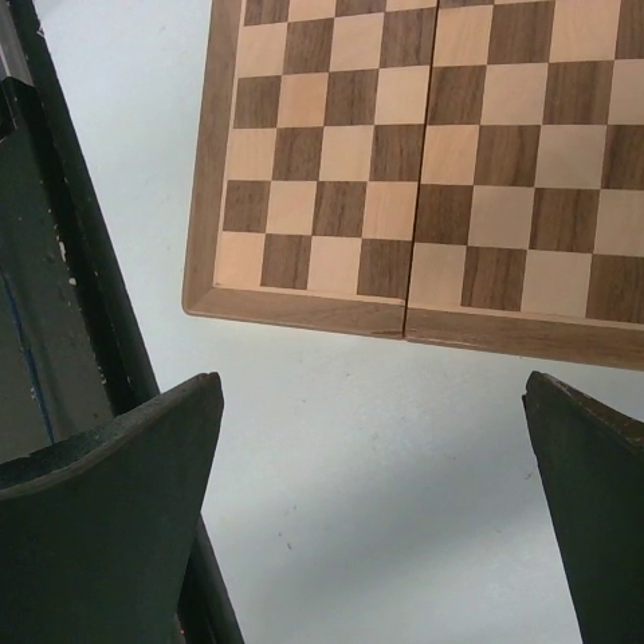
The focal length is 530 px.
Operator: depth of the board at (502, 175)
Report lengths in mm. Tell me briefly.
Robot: The board at (502, 175) sits about 257 millimeters away.
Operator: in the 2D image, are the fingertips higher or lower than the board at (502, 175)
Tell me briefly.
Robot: The fingertips are lower in the 2D image.
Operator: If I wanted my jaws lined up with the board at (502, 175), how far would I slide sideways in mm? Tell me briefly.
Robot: Close to 63 millimeters to the right.
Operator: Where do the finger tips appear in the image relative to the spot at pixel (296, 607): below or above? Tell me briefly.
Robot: In the image, the finger tips are above the spot at pixel (296, 607).
